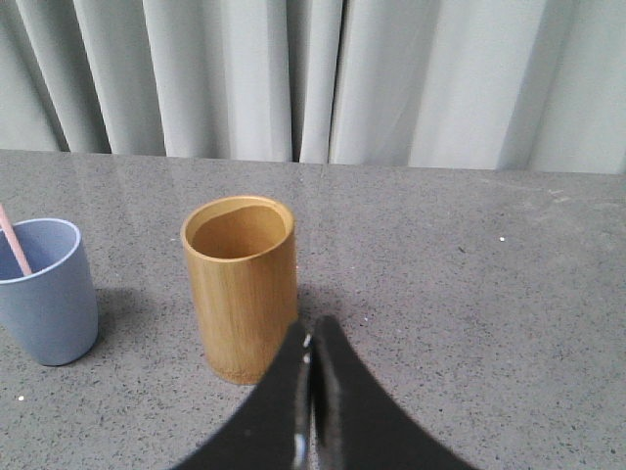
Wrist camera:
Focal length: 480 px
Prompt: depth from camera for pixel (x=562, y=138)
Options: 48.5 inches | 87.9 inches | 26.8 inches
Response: 26.8 inches

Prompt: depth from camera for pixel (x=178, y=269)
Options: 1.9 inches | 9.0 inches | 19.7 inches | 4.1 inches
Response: 19.7 inches

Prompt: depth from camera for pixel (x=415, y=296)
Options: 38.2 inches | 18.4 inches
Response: 18.4 inches

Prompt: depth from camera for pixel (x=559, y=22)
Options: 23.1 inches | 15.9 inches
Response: 23.1 inches

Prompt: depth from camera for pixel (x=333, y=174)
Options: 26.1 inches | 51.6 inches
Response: 26.1 inches

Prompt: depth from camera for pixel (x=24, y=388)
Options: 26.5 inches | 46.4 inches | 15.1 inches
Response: 15.1 inches

